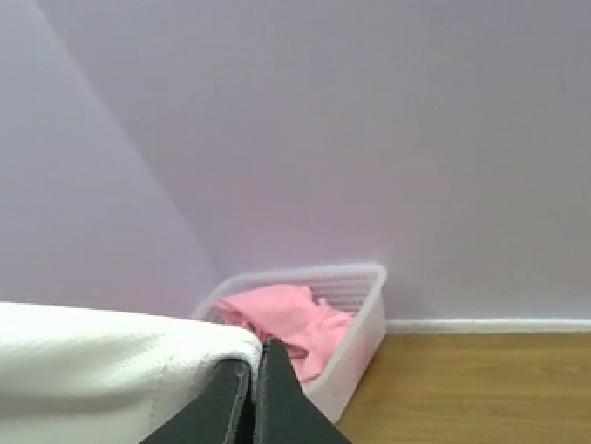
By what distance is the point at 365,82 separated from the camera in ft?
2.697

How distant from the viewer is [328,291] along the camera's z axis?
3.527 feet

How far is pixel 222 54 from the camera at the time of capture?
2.945ft

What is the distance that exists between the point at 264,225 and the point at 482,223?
353 millimetres

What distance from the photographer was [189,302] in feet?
3.776

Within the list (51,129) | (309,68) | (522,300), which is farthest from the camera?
(51,129)

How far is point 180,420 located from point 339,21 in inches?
29.00

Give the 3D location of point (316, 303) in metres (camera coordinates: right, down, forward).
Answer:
(0.032, 0.128, 1.061)

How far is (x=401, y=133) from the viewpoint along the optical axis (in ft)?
2.766

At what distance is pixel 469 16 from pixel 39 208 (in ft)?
2.038

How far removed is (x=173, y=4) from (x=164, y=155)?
27.1cm

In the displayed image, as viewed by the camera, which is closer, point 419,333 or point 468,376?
point 468,376

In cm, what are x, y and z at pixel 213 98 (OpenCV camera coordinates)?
(-11.3, -16.9, 95.3)

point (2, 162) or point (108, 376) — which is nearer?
point (108, 376)

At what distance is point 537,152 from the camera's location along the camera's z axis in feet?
2.529

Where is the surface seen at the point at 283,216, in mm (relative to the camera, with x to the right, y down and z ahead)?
(-19, -7, 1047)

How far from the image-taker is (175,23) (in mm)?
898

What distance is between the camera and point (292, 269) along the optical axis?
3.646 feet

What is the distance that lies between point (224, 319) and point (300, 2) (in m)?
0.556

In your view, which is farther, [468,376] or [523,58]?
[468,376]

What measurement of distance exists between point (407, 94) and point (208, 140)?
0.331m

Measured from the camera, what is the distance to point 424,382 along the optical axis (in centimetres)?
91.5

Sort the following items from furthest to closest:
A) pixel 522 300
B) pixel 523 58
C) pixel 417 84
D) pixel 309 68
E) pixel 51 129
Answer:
1. pixel 51 129
2. pixel 522 300
3. pixel 309 68
4. pixel 417 84
5. pixel 523 58
